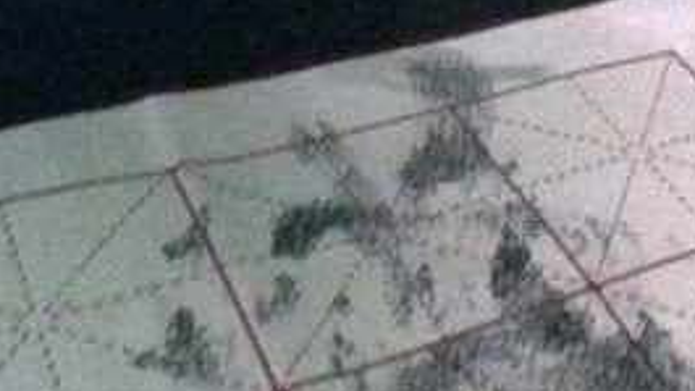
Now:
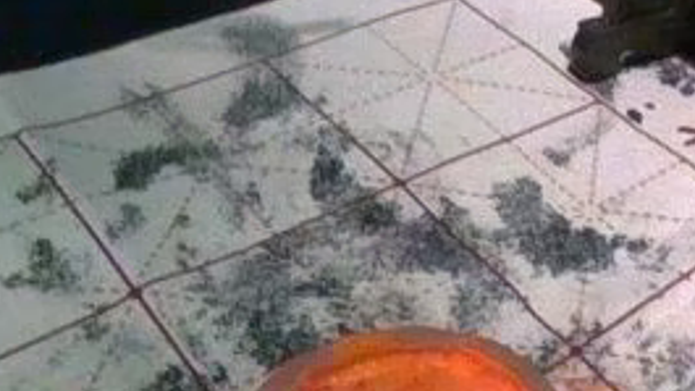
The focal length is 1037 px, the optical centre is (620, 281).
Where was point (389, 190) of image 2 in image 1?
[581, 295]
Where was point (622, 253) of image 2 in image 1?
out of view
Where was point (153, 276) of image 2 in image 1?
[302, 376]
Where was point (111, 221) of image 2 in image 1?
[262, 296]
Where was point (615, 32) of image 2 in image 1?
out of view
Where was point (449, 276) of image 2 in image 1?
out of view
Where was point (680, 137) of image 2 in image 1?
out of view
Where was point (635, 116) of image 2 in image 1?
out of view
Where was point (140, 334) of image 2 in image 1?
out of view
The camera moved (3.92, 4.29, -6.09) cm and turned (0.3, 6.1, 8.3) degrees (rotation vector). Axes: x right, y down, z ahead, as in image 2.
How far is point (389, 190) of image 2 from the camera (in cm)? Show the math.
Match in image 1: (581, 295)
Lens distortion: small
Without the rotation = (581, 295) rotated by (-0.3, -6.1, -8.3) degrees = (473, 314)
Disparity in y = 314 - 190 = 124 px
Pixels from centre = 314 - 281 = 33 px
Depth = (focal length * move down - pixels from centre * move ahead) / disparity = (1037 * 4.29 - 33 * (-6.09)) / 124 = (4448.73 - (-200.97)) / 124 = 4649.7 / 124 = 37.5 cm
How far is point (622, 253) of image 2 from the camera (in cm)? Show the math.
Match in image 1: out of view, so can't triangulate
Depth ~ 36.8 cm
